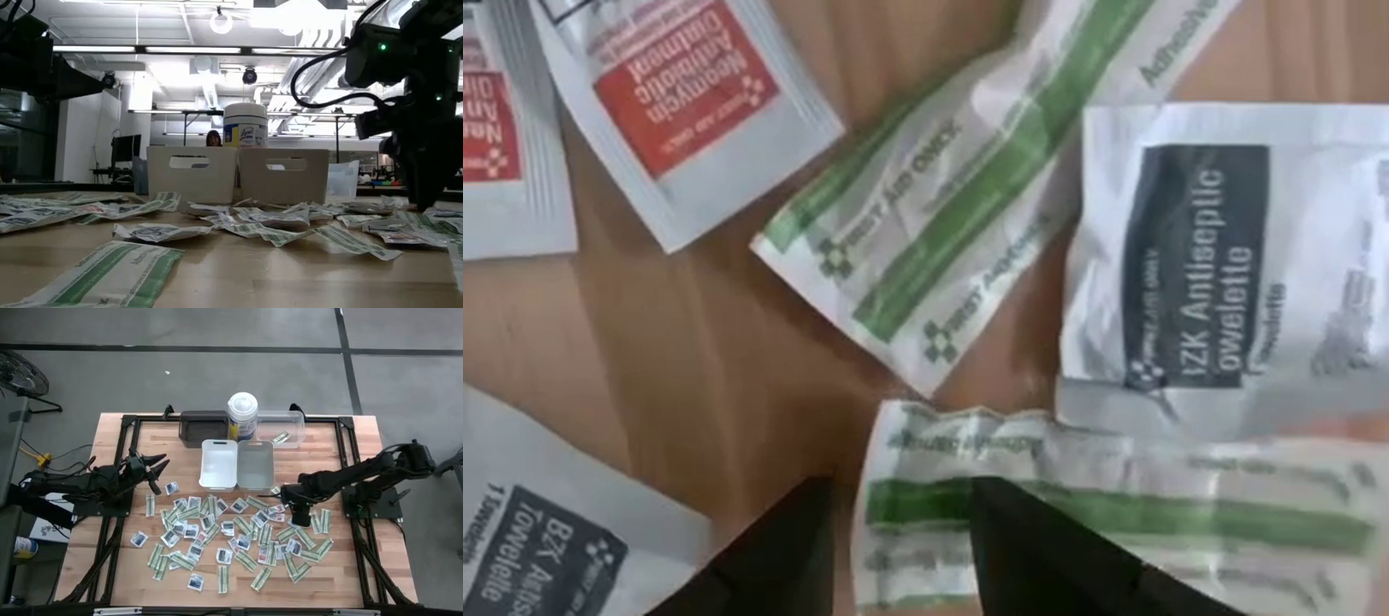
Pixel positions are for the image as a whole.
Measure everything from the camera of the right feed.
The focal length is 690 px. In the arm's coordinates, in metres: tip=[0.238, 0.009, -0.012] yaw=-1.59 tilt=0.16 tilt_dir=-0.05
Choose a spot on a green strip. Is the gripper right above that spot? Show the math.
Green strip: pixel (1154, 512)
Going straight down, the gripper lands at: (913, 492)
Gap right in the picture ≈ 0.041 m
Gap up in the picture ≈ -0.004 m
Picture right, in the arm's axes = (cos(yaw), sin(yaw)) = (cos(-1.59), sin(-1.59)) = (-0.019, -1.000)
Picture up, in the arm's axes = (-sin(yaw), cos(yaw)) = (1.000, -0.019)
Move = gap right * picture right + gap up * picture up = 0.041 * (-0.019, -1.000) + (-0.004) * (1.000, -0.019) = (-0.005, -0.041) m
Target = tip + move = (0.238, 0.009) + (-0.005, -0.041) = (0.233, -0.032) m
Length of the move = sqrt((-0.005)^2 + (-0.041)^2) = 0.041 m
Lined up (within 0.02 m)? 0.041 >= 0.02, so no
